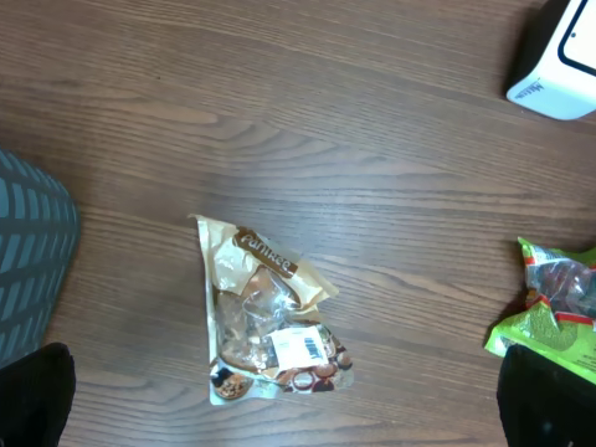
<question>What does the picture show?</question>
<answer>Two crumpled plastic packets lie on a wood-grain surface, with part of a grey-blue basket on the left and a white and black object at the top right.</answer>
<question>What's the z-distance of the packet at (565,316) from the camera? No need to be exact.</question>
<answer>approximately 44cm</answer>
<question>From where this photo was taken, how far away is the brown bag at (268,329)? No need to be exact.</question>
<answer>approximately 39cm</answer>
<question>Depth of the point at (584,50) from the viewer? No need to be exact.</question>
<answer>approximately 41cm</answer>
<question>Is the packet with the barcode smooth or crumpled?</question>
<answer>It is crumpled.</answer>
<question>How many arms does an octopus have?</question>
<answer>Eight</answer>
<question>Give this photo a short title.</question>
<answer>Crumpled Wrappers on a Wooden Surface</answer>
